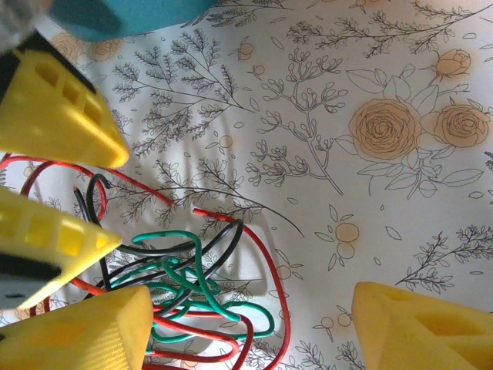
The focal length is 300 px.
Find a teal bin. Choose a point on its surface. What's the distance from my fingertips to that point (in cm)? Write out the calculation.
Where the fingertips would meet: at (252, 299), depth ≈ 9.3 cm
Teal bin: at (93, 21), depth ≈ 21.4 cm
Ahead = object depth - fingertip depth = 21.4 - 9.3 = 12.1 cm
Right of the fingertips ≈ -11.3 cm
Down from the fingertips ≈ -15.3 cm
Distance = sqrt(ahead^2 + right^2 + down^2) = sqrt(12.1^2 + (-11.3)^2 + (-15.3)^2) = 22.5 cm
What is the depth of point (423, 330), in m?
0.06
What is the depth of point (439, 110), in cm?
17.2
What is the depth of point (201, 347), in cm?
17.3
